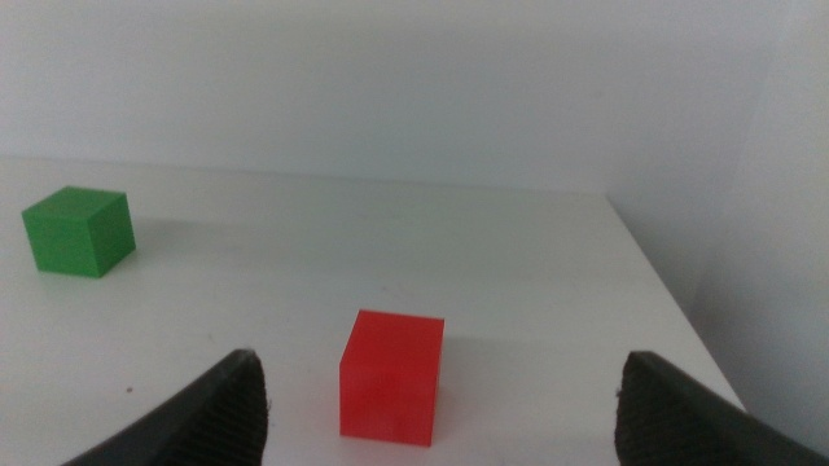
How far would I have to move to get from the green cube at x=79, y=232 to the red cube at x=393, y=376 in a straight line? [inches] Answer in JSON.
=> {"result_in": 10.9}
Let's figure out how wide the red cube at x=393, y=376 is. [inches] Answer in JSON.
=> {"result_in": 2.0}
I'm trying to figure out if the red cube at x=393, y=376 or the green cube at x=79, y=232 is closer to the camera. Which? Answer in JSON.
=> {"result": "red cube"}
